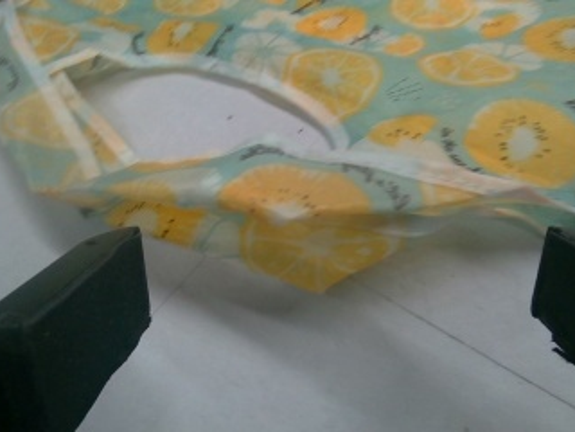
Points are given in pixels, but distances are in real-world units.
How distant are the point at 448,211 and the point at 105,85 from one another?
0.22 meters

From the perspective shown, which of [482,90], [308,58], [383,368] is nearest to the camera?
[383,368]

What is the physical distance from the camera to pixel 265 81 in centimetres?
21.4

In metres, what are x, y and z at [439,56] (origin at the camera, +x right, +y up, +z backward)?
(0.082, 0.086, -0.207)

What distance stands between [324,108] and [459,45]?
0.293ft

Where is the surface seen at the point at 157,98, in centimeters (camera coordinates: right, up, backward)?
(-7.6, 6.9, -23.1)

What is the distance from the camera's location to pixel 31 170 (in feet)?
0.52

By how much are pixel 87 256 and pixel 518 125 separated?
170 millimetres

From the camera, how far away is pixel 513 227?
157mm

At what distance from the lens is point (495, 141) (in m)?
0.16

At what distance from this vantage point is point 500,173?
15.3 centimetres

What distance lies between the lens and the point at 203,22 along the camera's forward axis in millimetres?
246

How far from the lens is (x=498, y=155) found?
157 millimetres

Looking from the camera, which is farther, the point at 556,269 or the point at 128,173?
the point at 128,173

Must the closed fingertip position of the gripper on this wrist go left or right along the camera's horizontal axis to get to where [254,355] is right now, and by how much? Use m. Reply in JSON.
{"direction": "left", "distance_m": 0.025}

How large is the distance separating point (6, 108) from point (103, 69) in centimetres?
7.0

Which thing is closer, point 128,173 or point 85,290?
point 85,290

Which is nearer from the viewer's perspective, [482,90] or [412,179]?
[412,179]

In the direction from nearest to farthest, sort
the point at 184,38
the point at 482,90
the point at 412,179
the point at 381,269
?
the point at 412,179, the point at 381,269, the point at 482,90, the point at 184,38

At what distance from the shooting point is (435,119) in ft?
0.57

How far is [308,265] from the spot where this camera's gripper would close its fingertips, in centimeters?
1.3

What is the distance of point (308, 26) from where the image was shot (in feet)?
0.83

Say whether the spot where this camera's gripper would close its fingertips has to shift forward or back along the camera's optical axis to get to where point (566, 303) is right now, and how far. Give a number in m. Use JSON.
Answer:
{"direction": "back", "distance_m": 0.036}

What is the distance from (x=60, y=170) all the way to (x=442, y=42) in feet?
0.68

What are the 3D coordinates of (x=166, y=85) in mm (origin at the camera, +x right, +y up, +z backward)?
(-72, 78, -236)

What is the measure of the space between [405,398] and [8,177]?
215 mm

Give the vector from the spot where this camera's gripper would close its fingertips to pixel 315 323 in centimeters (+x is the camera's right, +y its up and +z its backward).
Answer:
(-0.3, -3.3, -3.1)
